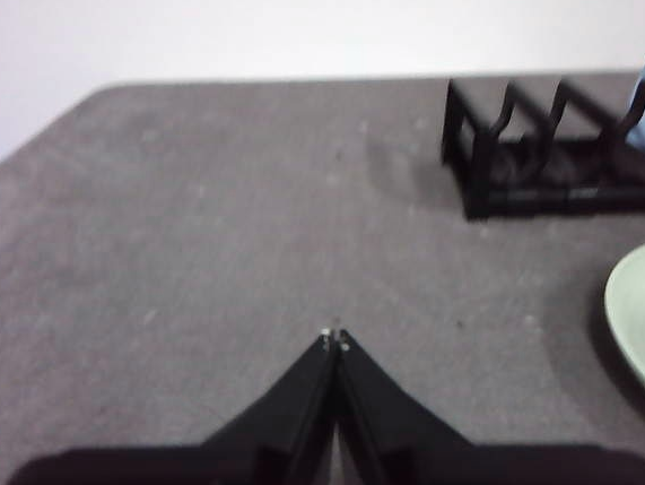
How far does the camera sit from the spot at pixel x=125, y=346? 0.296 m
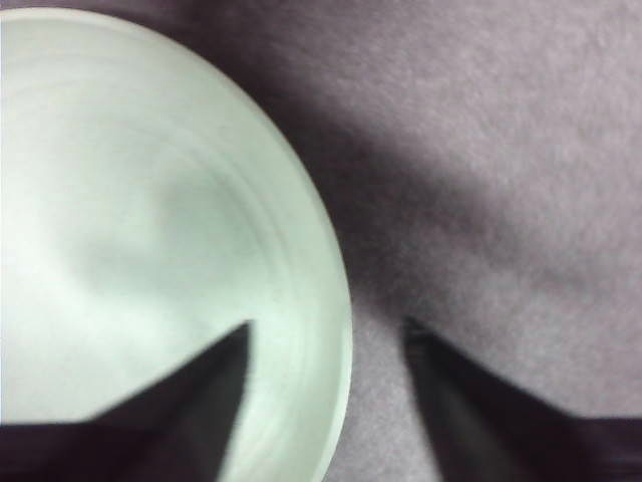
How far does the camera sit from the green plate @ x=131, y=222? 0.175 m
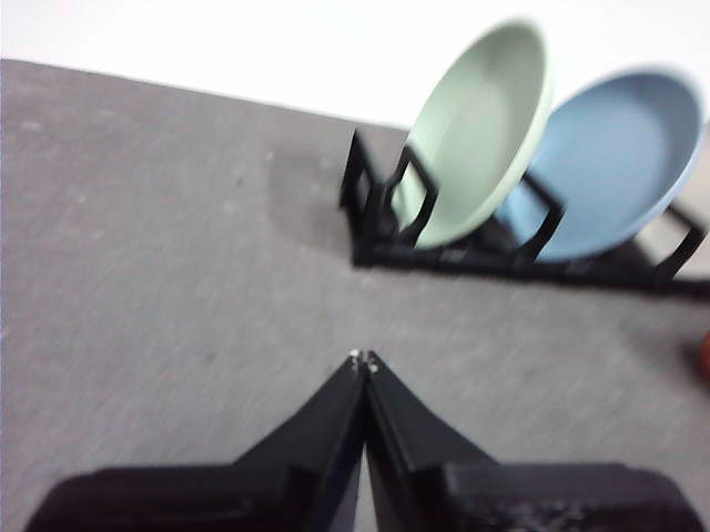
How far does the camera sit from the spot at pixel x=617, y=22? 0.751 m
